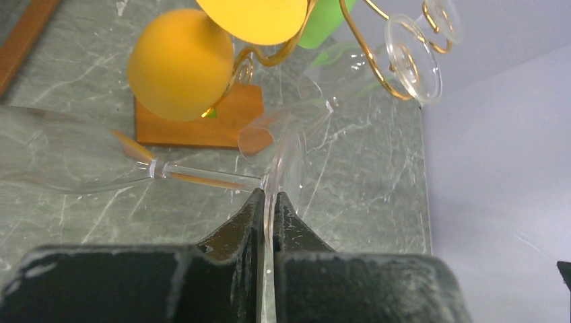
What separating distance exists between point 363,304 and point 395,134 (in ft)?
2.749

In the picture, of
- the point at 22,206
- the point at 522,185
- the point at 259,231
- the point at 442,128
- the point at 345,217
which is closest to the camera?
the point at 259,231

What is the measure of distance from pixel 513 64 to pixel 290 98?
2.095ft

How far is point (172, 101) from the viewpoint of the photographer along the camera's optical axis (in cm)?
23.9

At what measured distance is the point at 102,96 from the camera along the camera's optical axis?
39.5 centimetres

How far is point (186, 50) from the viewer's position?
201mm

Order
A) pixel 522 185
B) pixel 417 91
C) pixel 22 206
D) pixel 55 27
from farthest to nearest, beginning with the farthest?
pixel 522 185
pixel 55 27
pixel 22 206
pixel 417 91

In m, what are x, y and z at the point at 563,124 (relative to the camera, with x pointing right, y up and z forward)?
(0.642, 0.090, 0.663)

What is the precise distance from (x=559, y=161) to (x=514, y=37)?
310 millimetres

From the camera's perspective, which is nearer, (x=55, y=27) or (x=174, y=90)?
(x=174, y=90)

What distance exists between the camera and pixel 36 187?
13.25 inches

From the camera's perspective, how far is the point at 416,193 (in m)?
0.799

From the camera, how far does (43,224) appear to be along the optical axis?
1.074 ft

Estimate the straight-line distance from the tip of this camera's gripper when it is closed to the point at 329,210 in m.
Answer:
0.460

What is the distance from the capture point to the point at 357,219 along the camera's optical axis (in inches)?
24.97

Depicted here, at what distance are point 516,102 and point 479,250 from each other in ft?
1.307

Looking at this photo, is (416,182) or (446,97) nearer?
(416,182)

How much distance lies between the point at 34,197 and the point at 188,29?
0.288 m

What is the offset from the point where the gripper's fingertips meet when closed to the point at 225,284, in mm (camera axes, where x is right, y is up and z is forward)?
(-4, -2, -102)

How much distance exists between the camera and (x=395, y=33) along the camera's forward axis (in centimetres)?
19.4

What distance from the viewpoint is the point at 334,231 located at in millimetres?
586

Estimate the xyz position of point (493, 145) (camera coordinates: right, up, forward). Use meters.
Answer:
(0.558, 0.049, 0.770)

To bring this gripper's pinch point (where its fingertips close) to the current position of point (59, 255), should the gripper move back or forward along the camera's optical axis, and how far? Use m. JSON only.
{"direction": "back", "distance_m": 0.116}

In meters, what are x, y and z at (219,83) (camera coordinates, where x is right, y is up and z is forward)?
(-0.052, 0.064, 0.232)

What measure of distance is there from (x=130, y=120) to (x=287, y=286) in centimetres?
44.2

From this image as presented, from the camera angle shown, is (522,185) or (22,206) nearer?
(22,206)

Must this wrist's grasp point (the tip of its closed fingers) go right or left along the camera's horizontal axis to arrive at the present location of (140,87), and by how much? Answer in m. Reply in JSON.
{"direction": "left", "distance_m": 0.115}
